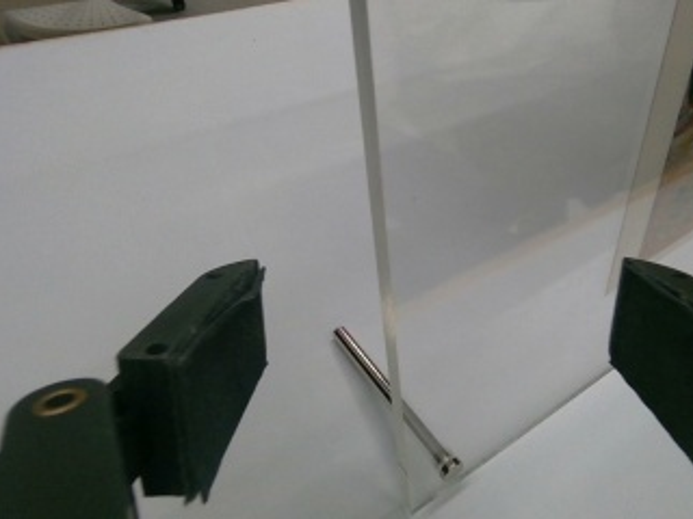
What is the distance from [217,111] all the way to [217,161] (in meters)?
0.05

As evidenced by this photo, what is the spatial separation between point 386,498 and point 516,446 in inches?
1.86

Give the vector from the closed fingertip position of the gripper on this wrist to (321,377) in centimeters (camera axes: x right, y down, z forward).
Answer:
(-2.9, 3.6, 6.2)

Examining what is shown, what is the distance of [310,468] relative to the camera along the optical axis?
0.15 metres

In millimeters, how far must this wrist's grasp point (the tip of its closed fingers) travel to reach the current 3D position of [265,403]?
85

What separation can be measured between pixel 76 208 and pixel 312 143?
0.411 ft

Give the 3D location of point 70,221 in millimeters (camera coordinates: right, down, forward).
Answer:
(-130, -18, 235)

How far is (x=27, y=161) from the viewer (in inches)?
10.53

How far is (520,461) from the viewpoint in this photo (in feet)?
0.49

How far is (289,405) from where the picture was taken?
0.549 feet

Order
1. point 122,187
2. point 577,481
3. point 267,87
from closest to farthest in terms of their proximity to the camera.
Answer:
point 577,481 < point 122,187 < point 267,87

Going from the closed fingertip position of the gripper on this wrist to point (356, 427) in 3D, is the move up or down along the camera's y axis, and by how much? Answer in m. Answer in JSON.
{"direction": "down", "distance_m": 0.050}

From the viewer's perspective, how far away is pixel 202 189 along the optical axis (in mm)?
250

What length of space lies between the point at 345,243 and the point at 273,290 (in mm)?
41

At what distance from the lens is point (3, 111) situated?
11.91 inches

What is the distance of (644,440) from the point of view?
0.15 m

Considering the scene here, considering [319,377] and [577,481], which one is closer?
[577,481]

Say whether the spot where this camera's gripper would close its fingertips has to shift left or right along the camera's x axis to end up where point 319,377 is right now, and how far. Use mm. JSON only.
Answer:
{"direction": "left", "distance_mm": 29}

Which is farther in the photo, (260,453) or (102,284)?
(102,284)

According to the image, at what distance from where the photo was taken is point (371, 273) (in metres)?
0.21

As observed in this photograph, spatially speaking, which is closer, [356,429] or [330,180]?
[356,429]

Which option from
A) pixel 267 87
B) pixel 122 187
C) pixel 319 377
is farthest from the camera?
pixel 267 87

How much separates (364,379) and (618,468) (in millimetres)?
91

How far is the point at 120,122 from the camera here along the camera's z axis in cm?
29.4

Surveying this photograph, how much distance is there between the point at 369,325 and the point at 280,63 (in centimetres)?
23.7

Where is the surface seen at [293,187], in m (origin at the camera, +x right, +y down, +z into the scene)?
(-0.027, -0.038, 0.251)

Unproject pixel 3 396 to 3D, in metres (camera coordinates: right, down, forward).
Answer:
(-0.119, 0.048, 0.174)
